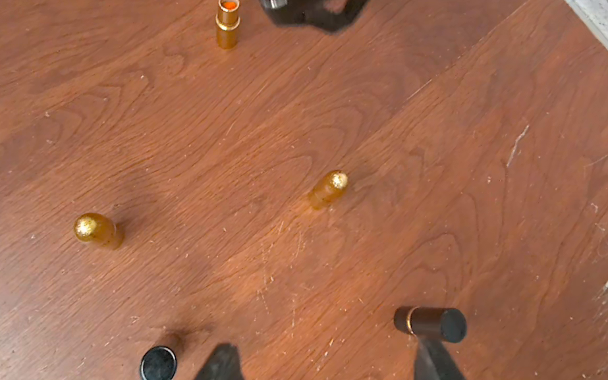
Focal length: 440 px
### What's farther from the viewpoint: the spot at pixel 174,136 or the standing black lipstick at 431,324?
the spot at pixel 174,136

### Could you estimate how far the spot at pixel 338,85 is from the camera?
0.399 m

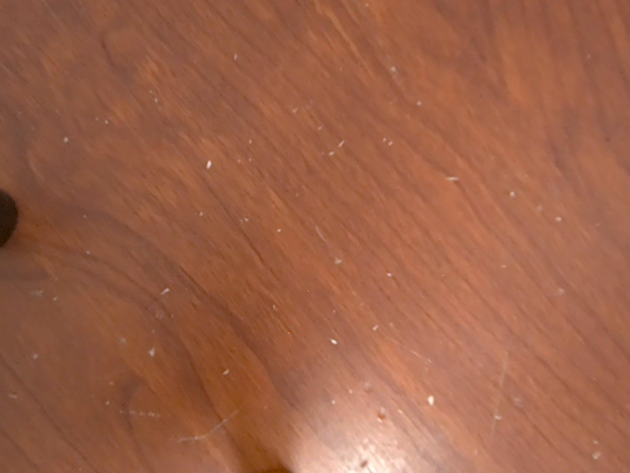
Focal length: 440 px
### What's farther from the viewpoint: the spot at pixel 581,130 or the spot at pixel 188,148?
the spot at pixel 581,130

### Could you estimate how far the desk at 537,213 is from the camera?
0.151 m

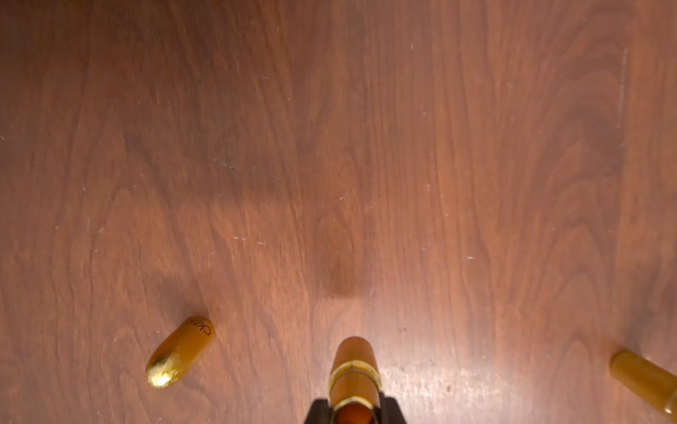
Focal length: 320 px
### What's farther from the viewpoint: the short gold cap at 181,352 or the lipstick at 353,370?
the short gold cap

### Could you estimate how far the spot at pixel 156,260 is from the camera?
0.175 m

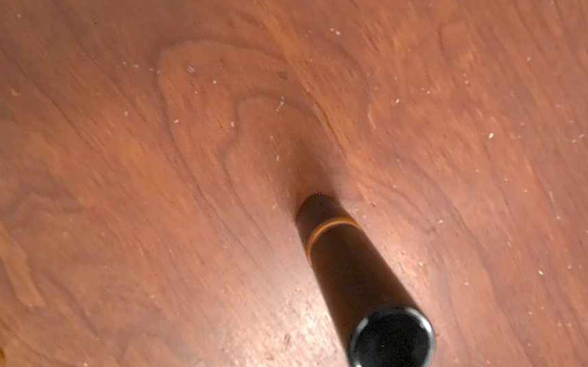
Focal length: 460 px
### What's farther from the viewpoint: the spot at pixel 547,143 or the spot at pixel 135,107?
the spot at pixel 547,143

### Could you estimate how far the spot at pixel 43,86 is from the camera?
0.155 m

